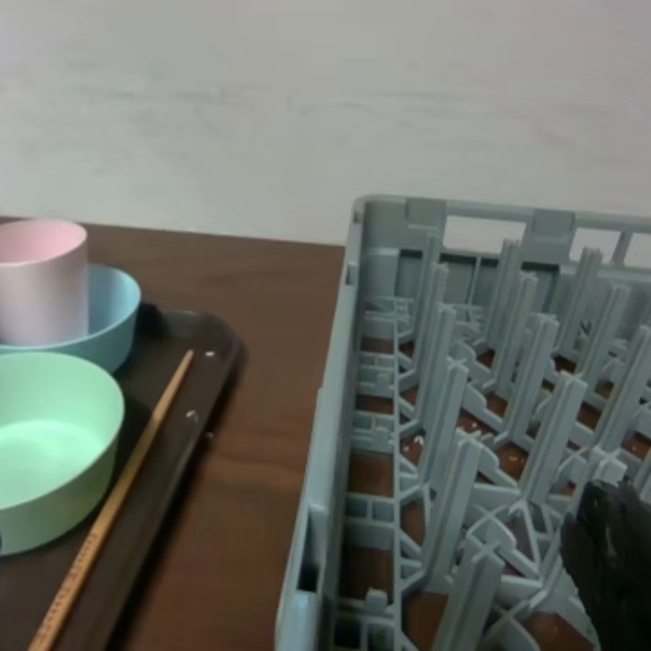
**Question:** I need to line up with the mint-green bowl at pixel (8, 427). How far sideways? Answer in inches. Use a full sentence.
**Answer:** The left-right offset of the mint-green bowl with respect to the end effector is 6.1 in to the left.

**Question:** Side offset from my fingertips to the black tray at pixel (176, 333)? Answer in inches. Use a full sentence.
**Answer:** The sideways correction needed to align the end effector with the black tray is 3.0 in to the left.

**Question:** Estimate how far the chopstick sits to the left or right of the gripper tips. Answer in inches. Use a full sentence.
**Answer:** The lateral shift required before the jaws line up with the chopstick is 3.3 in to the left.

**Question:** In the direction the fingers point, how far is the chopstick ahead of the jaws? Answer in inches. Use a full sentence.
**Answer:** To be level with the chopstick, the gripper must still advance 5.7 in.

**Question:** Ignoring left-right and up-down, how far ahead of the fingers along the gripper's pointing direction is the mint-green bowl? Answer in inches. Use a full sentence.
**Answer:** The axial distance from the jaws to the mint-green bowl is 8.3 in.

